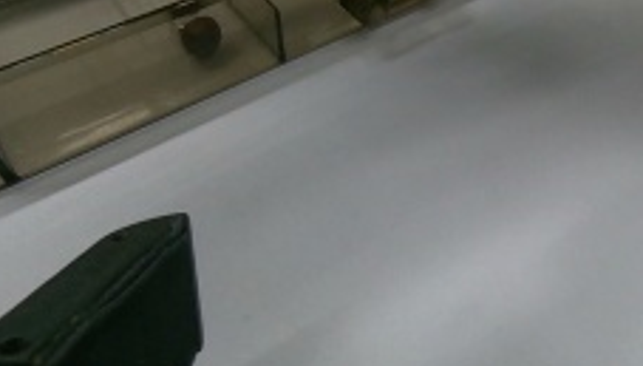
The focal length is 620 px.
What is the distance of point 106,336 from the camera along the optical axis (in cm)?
6.5

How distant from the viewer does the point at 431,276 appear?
0.13 metres

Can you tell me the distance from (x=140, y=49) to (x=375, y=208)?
65 mm

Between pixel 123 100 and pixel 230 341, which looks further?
pixel 123 100

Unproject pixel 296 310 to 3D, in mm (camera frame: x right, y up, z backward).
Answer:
(-5, -27, -132)

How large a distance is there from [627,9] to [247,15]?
4.75 inches

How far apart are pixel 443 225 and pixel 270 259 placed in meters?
0.04

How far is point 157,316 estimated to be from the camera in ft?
0.25

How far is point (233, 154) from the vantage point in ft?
0.52

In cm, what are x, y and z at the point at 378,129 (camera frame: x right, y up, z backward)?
(1.5, 1.4, -16.2)

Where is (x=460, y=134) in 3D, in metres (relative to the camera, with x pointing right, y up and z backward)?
(0.037, 0.013, -0.159)

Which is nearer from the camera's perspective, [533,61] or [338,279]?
[338,279]

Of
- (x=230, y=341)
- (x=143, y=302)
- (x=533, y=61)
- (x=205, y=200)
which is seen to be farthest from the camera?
(x=533, y=61)

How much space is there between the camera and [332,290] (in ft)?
0.44

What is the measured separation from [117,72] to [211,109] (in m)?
0.03

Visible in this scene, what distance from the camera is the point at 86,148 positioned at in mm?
159

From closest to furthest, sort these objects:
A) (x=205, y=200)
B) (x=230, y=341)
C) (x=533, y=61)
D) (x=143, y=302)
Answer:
(x=143, y=302)
(x=230, y=341)
(x=205, y=200)
(x=533, y=61)

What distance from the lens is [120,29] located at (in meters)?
0.14

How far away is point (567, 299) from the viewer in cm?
12.8

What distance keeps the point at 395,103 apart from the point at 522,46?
0.150 feet

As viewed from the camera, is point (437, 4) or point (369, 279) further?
point (437, 4)

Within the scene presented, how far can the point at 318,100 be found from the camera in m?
0.17

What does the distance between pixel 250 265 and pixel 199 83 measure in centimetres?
5.3
